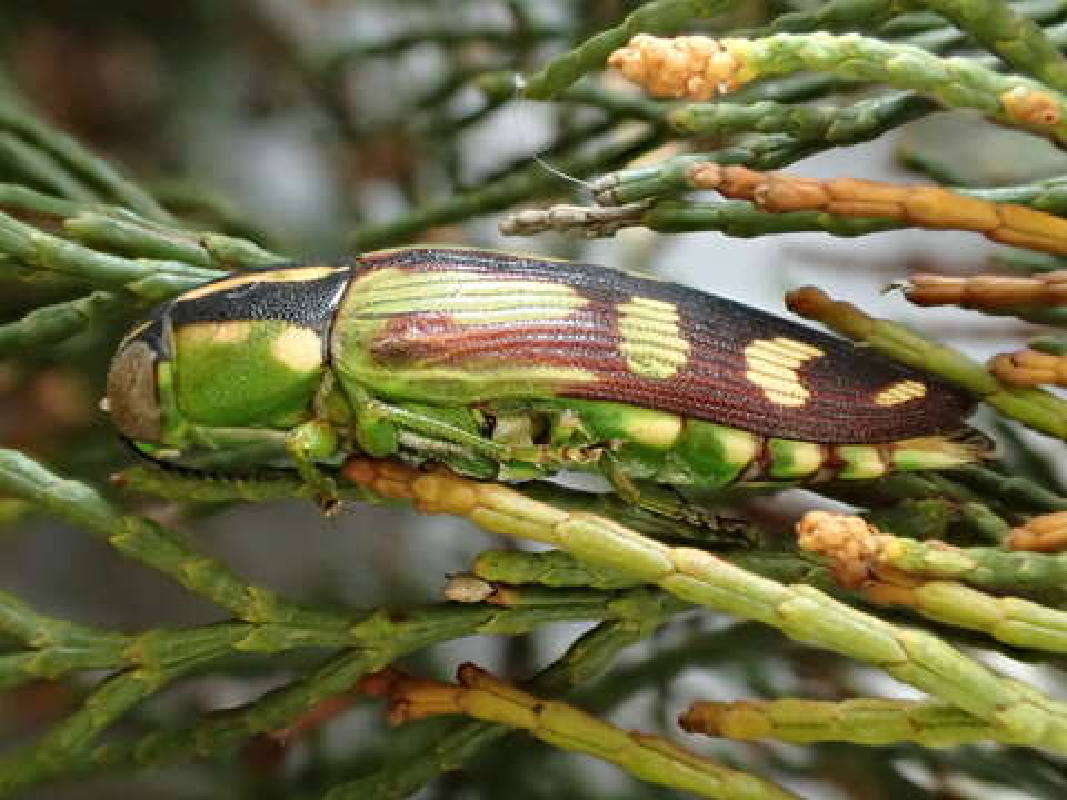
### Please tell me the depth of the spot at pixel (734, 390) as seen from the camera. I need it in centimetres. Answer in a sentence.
The distance from the camera to the spot at pixel (734, 390) is 6cm.

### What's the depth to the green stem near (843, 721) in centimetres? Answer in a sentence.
Relative to the camera, the green stem near (843, 721) sits at a depth of 5cm.

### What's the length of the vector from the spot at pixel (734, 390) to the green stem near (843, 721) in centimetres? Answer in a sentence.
The spot at pixel (734, 390) and the green stem near (843, 721) are 1cm apart.

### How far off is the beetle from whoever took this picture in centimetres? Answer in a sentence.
The depth at the beetle is 6cm.

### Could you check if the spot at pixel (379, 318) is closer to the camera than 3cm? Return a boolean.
False

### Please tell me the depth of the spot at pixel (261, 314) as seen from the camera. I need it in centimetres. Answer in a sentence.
The spot at pixel (261, 314) appears at a camera distance of 6cm.

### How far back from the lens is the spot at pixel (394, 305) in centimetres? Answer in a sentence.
The depth at the spot at pixel (394, 305) is 6cm.

